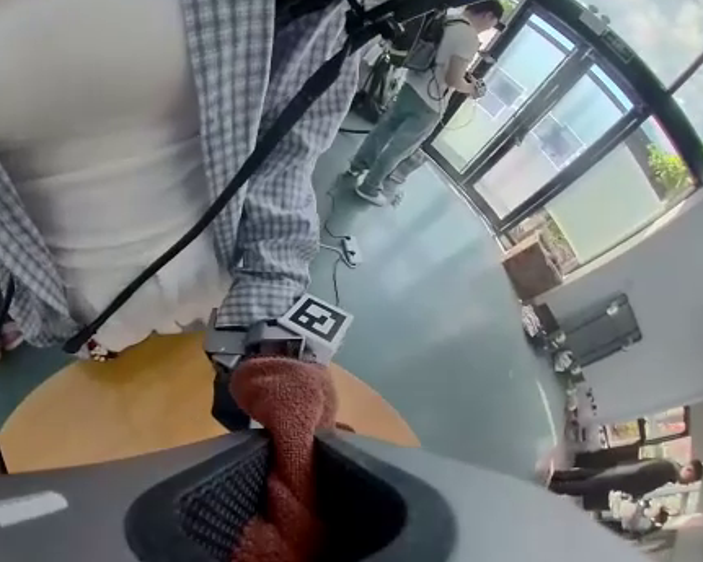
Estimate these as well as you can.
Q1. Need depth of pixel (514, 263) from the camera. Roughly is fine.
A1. 2.8 meters

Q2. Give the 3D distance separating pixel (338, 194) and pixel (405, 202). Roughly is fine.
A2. 0.8 meters

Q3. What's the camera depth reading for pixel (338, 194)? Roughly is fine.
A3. 2.0 meters

